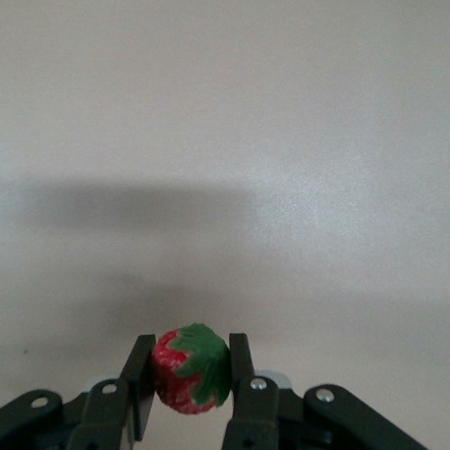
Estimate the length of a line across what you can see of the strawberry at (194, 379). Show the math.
Physical span: about 3.1 cm
Edge pixels: (187, 326), (199, 413)
Span in the image = sqrt((199 - 187)^2 + (413 - 326)^2) = 88 px
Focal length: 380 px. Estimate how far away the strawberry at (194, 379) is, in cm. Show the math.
Depth = focal length * physical span / span in the image = 380 * 3.1 / 88 = 13.4 cm
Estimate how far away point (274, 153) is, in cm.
25.5
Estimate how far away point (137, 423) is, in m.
0.124
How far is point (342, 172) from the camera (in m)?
0.254
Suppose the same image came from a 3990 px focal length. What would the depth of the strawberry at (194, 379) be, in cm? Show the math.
Depth = focal length * physical span / span in the image = 3990 * 3.1 / 88 = 140.6 cm
